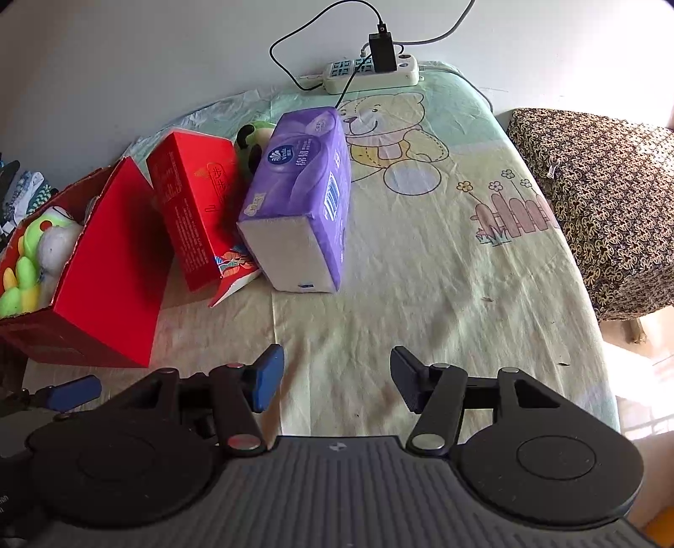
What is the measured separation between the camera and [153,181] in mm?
214

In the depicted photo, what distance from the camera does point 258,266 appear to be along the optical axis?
0.255 m

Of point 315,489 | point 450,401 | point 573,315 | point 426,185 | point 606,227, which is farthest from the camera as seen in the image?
point 606,227

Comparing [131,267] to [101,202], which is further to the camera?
[131,267]

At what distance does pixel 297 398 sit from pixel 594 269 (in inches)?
18.63

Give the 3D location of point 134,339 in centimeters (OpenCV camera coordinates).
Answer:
(-19.5, 6.2, 24.6)

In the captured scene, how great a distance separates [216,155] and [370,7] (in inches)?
16.62

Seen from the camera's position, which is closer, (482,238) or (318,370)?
(318,370)

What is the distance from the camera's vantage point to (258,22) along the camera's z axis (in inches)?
16.66

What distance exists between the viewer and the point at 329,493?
43mm

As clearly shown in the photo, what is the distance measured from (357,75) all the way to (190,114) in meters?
0.366

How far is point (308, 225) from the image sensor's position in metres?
0.198

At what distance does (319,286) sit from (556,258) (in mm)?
217

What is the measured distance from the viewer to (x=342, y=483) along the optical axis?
46 mm

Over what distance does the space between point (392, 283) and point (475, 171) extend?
0.170m

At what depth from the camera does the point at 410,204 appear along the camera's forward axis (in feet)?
0.993

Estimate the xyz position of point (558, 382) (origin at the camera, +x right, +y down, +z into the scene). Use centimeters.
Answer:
(16.3, 8.2, 18.4)

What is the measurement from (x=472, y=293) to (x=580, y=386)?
0.121 metres

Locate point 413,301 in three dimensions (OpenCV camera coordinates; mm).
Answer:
(58, 22, 247)

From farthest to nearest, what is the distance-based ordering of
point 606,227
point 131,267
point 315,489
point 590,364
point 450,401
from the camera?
point 606,227 → point 131,267 → point 590,364 → point 450,401 → point 315,489

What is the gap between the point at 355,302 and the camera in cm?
25.7

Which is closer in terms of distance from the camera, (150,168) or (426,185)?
(150,168)

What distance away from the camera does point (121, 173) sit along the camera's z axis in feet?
0.808
